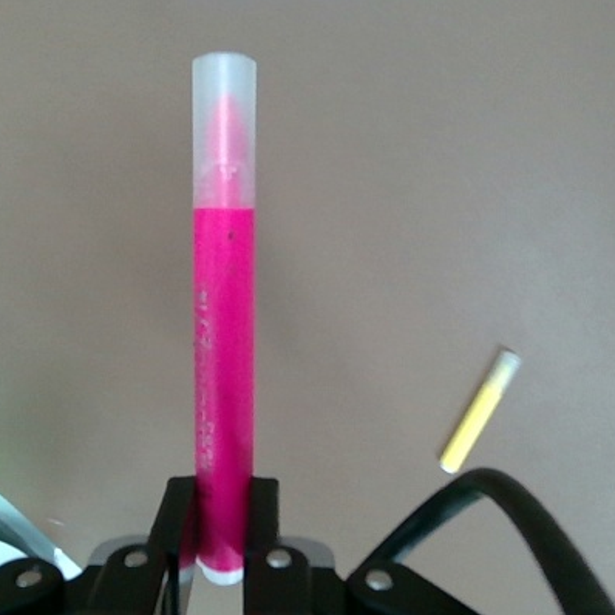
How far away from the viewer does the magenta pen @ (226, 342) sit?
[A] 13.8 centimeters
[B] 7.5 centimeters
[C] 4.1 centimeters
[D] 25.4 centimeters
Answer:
A
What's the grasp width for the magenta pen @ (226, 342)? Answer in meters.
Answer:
0.013 meters.
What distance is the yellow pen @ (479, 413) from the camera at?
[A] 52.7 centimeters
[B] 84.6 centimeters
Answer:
A
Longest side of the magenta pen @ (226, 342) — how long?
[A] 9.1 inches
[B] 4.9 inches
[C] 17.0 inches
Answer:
B
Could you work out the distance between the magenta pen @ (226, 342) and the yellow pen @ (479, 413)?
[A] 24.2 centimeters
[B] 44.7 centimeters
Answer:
B
